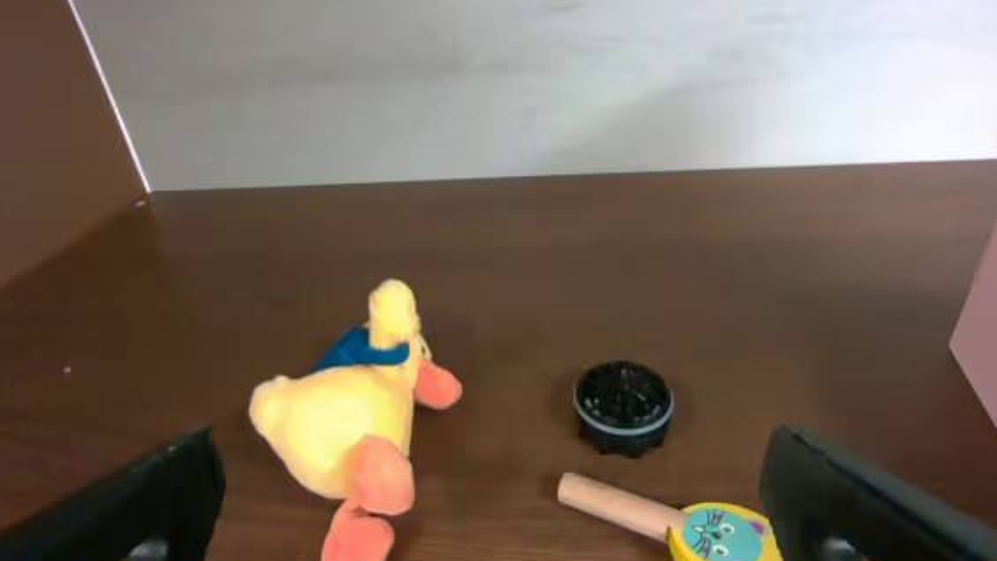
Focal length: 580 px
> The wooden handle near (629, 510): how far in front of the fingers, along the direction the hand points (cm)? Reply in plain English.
The axial distance from the jaws to the wooden handle near (629, 510) is 11.1 centimeters.
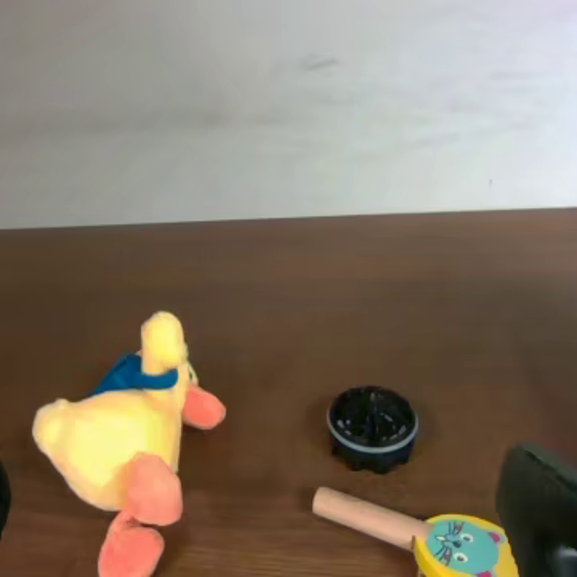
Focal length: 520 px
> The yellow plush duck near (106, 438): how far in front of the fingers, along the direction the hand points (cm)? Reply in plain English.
The axial distance from the jaws to the yellow plush duck near (106, 438) is 13.5 centimeters.
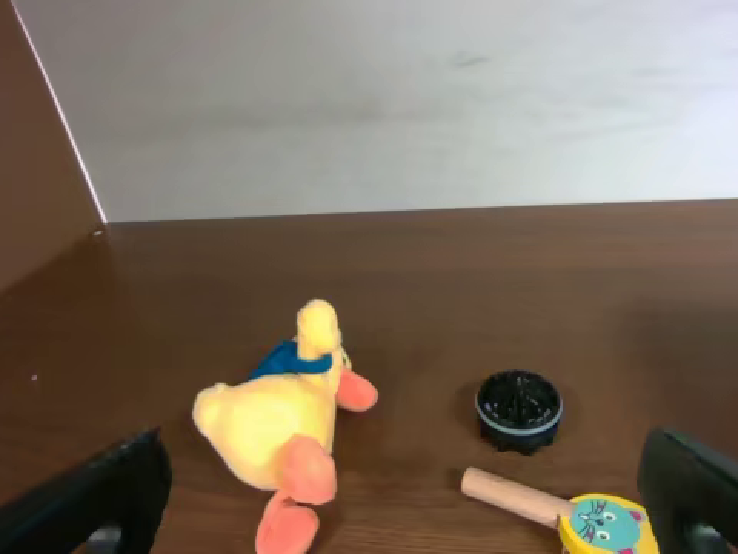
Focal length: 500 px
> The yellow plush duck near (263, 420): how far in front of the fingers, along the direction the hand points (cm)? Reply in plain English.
The axial distance from the jaws to the yellow plush duck near (263, 420) is 13.5 centimeters.
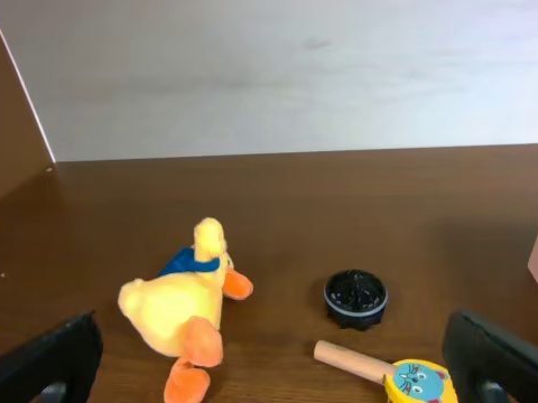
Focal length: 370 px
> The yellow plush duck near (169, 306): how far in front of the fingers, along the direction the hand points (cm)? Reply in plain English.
The axial distance from the jaws to the yellow plush duck near (169, 306) is 13.5 centimeters.
